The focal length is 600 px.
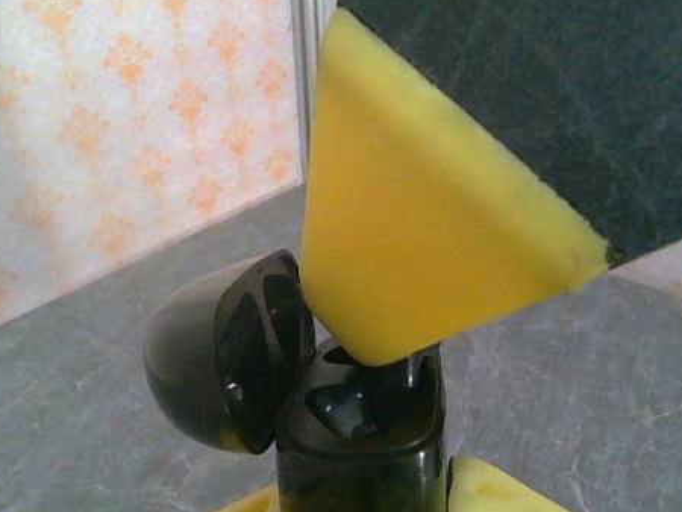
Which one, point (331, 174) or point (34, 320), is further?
point (34, 320)

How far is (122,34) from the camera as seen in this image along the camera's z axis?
0.66 m

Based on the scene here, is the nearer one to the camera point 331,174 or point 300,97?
point 331,174

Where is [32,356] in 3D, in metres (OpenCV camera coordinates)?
(-0.293, 0.096, 0.567)

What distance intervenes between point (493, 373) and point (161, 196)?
1.514ft

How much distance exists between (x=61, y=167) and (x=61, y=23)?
0.14 metres

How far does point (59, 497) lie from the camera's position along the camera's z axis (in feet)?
1.38

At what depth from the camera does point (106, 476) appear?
0.44 metres

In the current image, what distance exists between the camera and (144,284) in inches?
26.74

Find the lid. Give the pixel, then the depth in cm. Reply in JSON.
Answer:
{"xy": [220, 358], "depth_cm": 6.5}

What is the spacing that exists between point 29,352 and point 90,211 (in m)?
0.18

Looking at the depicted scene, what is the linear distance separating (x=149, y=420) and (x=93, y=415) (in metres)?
0.05

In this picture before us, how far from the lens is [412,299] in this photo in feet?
0.22

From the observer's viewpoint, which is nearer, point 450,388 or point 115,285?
point 450,388

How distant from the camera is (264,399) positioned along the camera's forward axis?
0.07m

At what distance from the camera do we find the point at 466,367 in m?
0.54

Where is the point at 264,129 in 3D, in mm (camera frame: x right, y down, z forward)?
(-108, -180, 864)

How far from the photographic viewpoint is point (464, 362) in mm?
541

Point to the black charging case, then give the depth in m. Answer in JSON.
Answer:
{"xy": [358, 471], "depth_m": 0.063}
